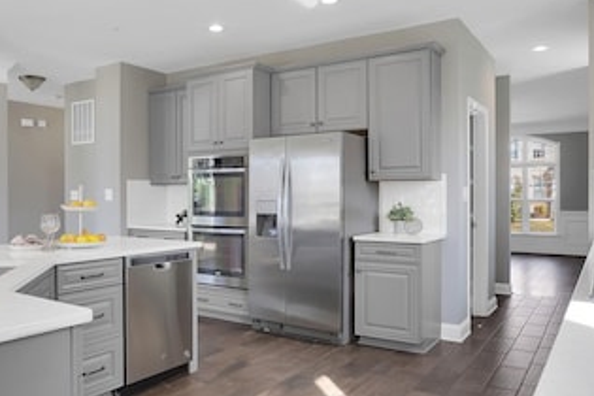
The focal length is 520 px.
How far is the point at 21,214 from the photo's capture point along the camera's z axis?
25.5 feet

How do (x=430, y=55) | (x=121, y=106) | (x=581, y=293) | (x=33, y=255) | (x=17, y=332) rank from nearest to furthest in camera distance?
(x=17, y=332) < (x=581, y=293) < (x=33, y=255) < (x=430, y=55) < (x=121, y=106)

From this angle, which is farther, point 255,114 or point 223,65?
point 223,65

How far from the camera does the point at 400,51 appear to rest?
14.3ft

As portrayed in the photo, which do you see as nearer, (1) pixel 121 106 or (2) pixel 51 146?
(1) pixel 121 106

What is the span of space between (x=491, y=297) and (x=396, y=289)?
2.08 metres

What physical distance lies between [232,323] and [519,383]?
2380 mm

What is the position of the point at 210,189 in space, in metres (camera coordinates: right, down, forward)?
(-0.84, -0.08, 4.87)

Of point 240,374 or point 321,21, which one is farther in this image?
point 321,21

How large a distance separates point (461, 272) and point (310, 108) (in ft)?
6.21

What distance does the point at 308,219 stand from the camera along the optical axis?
4265mm

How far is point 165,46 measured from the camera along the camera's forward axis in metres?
4.98

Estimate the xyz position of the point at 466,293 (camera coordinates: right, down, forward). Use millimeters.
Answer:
(1416, 816, 4739)

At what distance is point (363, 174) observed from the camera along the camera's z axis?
177 inches

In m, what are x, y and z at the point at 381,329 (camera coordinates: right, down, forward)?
(0.62, 1.01, 4.17)

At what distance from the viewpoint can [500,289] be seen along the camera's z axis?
6551mm

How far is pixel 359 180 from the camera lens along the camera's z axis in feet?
14.6

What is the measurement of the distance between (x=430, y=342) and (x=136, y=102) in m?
3.82

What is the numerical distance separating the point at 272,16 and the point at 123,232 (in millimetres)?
2824

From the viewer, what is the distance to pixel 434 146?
4.30 meters

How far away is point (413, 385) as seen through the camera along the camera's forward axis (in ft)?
11.2

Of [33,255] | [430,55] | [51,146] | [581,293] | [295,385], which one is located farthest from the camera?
[51,146]

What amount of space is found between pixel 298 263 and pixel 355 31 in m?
2.11
